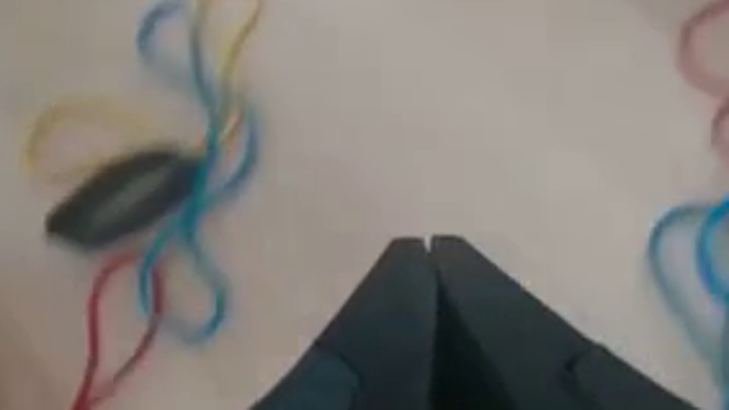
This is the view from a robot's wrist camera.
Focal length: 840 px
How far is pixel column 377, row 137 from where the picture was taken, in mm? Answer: ~291 millimeters
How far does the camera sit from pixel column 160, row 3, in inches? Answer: ~13.2 inches
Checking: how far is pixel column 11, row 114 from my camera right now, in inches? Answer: ~13.5 inches
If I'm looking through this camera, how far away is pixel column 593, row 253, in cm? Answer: ~25.8 centimeters
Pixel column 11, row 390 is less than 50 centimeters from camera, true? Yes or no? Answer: Yes
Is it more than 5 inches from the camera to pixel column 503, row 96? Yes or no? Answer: Yes
